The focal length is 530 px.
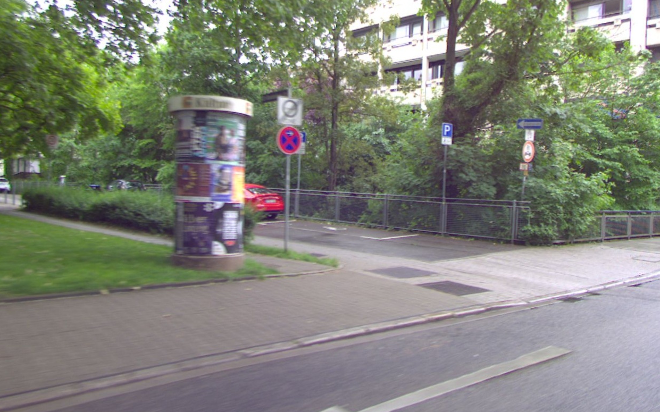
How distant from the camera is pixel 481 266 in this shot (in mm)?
11102

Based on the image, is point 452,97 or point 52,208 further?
point 52,208

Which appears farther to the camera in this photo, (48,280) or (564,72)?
(564,72)

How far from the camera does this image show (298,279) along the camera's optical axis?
8529 millimetres

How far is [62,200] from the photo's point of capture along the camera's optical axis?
19424mm

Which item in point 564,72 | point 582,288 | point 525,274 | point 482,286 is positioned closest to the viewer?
point 482,286

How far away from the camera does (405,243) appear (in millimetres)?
14506

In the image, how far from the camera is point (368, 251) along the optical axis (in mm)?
12661

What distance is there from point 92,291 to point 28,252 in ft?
9.88

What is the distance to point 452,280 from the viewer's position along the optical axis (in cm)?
917

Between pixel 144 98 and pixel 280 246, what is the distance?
924 inches

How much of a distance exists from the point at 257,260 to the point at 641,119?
60.4ft

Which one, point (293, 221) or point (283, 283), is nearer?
point (283, 283)

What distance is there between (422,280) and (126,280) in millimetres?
4699

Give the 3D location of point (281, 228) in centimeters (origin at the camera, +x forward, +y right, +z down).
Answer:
(1745, -163, 72)

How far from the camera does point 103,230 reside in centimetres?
1479

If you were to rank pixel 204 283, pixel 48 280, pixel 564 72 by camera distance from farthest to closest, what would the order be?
pixel 564 72 → pixel 204 283 → pixel 48 280

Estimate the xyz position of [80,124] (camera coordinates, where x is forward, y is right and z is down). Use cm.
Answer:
(2185, -1044, -329)

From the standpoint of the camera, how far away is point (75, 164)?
4248cm

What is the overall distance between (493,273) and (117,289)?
22.3 feet

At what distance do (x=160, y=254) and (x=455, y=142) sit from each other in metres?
11.7

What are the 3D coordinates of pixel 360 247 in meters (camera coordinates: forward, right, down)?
(13.35, 0.78, 1.01)

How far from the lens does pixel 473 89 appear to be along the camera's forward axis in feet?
59.3
